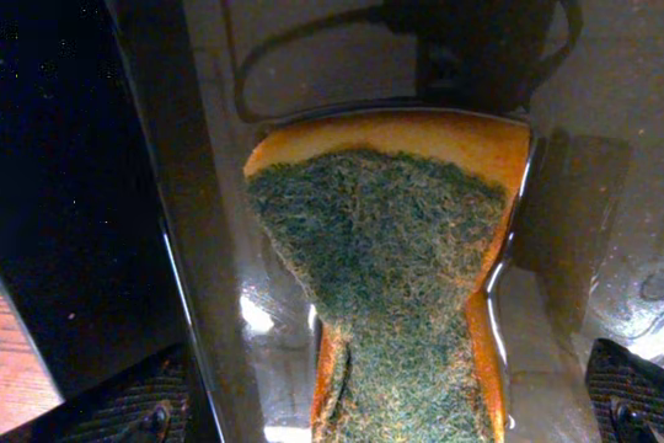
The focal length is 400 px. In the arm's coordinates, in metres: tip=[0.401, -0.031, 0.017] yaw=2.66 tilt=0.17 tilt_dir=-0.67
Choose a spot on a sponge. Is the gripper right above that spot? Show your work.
Sponge: pixel (380, 271)
Spot straight below the gripper: (387, 362)
Gap right in the picture: about -0.002 m
Gap up in the picture: about 0.025 m
Picture right, in the arm's axes = (cos(yaw), sin(yaw)) = (cos(2.66), sin(2.66)) = (-0.886, 0.463)
Picture up, in the arm's axes = (-sin(yaw), cos(yaw)) = (-0.463, -0.886)
Move = gap right * picture right + gap up * picture up = -0.002 * (-0.886, 0.463) + 0.025 * (-0.463, -0.886) = (-0.010, -0.023) m
New position = tip + move = (0.401, -0.031) + (-0.010, -0.023) = (0.391, -0.054) m
Distance to move = sqrt((-0.010)^2 + (-0.023)^2) = 0.025 m
Lined up (within 0.02 m)? 0.025 >= 0.02, so no
